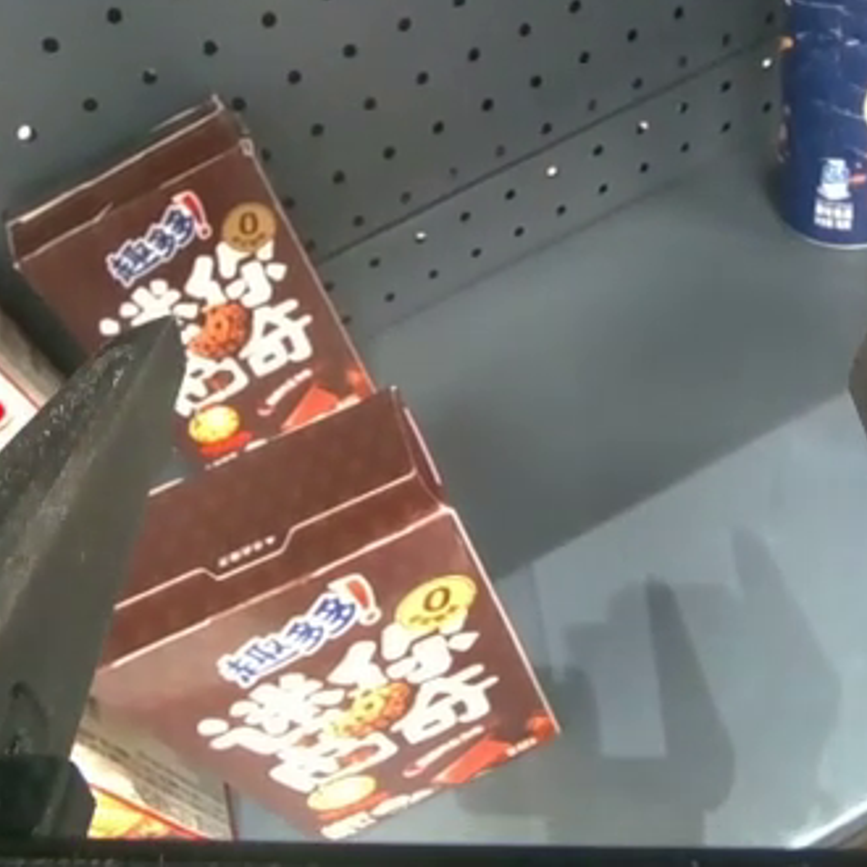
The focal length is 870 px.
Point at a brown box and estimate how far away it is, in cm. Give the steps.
Pixel: (319, 666)
Endpoints: (133, 719), (476, 558)
Span in pixels = √((476 − 133)² + (719 − 558)²) = 379 px
True span ≈ 8.7 cm
Depth = focal length × true span ÷ span in pixels = 870 × 8.7 ÷ 379 = 20.0 cm
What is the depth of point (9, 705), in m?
0.077
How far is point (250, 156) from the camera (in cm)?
31.6
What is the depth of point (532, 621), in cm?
33.2
